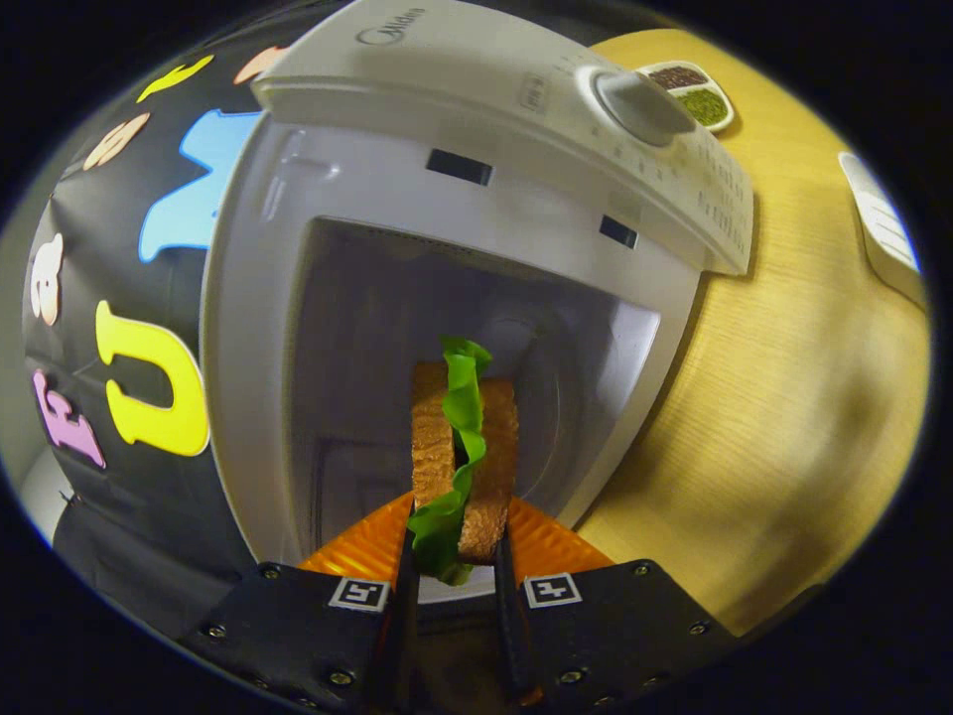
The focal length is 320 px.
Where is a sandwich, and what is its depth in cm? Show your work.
Position in the image: (464, 413)
Opposite edges: (412, 459), (516, 463)
Size in the image = √((516 - 412)² + (463 - 459)²) = 104 px
Physical size ≈ 3.8 cm
Distance = focal length · physical size / size in the image = 320 · 3.8 / 104 = 11.7 cm
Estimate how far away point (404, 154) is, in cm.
8.0
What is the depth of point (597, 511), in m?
0.204
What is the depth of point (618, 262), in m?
0.118
